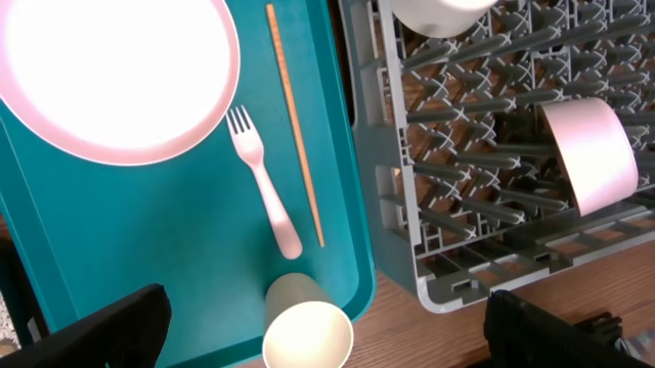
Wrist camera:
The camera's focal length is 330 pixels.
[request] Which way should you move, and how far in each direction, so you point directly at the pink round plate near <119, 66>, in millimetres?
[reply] 177 to the left, then 39 up
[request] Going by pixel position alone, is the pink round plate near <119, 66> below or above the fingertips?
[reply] above
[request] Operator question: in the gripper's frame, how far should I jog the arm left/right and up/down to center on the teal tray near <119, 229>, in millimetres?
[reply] 191 to the left, then 98 down
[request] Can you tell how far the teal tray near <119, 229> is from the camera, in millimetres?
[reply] 302
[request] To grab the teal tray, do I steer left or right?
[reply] left
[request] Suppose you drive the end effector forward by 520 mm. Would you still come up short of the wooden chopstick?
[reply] nope
